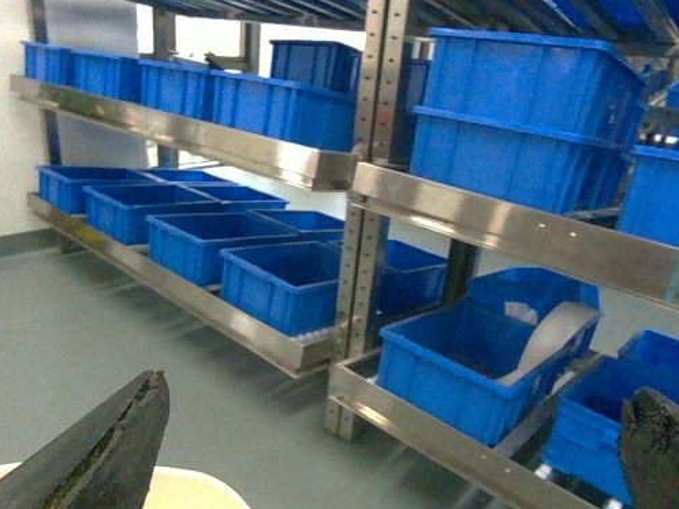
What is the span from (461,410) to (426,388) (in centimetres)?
9.7

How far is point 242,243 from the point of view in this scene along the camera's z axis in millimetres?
1985

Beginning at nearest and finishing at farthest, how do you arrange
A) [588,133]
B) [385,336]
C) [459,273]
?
[588,133] → [385,336] → [459,273]

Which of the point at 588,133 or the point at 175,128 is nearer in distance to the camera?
the point at 588,133

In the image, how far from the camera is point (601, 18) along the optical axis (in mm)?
1543

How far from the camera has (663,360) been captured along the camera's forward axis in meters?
1.760

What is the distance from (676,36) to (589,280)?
3.538 feet

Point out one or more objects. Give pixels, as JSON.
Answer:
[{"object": "floor", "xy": [92, 322]}]

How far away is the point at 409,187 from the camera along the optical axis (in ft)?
3.988

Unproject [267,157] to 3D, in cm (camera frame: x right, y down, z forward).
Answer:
(-19.5, -26.0, 147.7)

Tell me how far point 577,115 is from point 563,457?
2.458 feet

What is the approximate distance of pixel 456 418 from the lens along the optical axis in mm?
1282

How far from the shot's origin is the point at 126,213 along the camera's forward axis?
84.28 inches

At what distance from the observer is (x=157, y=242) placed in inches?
80.26

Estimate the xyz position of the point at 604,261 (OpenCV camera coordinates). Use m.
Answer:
(0.466, 0.012, 0.972)

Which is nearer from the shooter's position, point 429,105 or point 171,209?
point 429,105

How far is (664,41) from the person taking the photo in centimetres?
165.0

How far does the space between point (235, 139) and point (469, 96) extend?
69.4 centimetres
